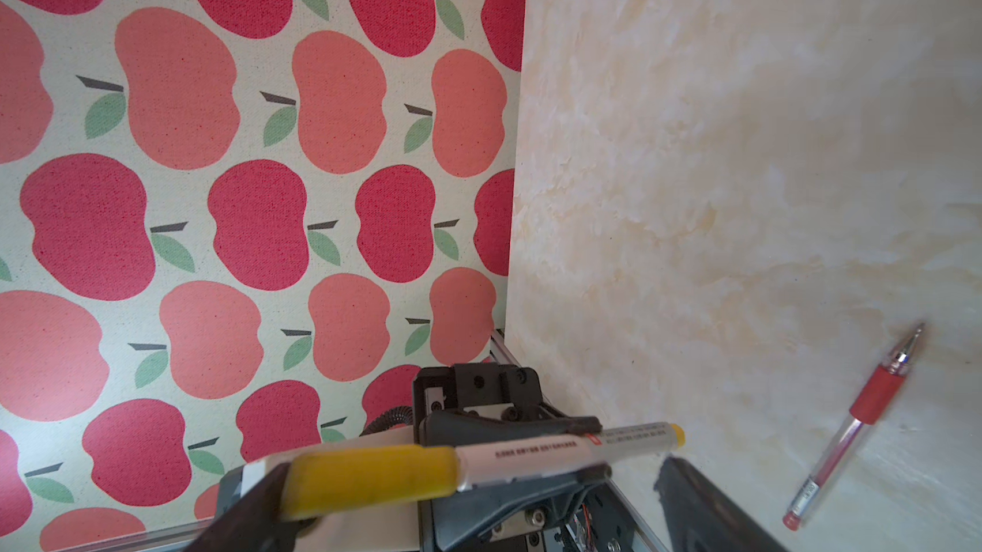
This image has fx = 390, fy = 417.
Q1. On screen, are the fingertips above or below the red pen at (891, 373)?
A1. below

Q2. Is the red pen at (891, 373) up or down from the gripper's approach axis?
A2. down

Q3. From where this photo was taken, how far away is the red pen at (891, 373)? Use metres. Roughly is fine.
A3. 0.19

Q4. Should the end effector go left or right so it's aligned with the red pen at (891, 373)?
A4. right

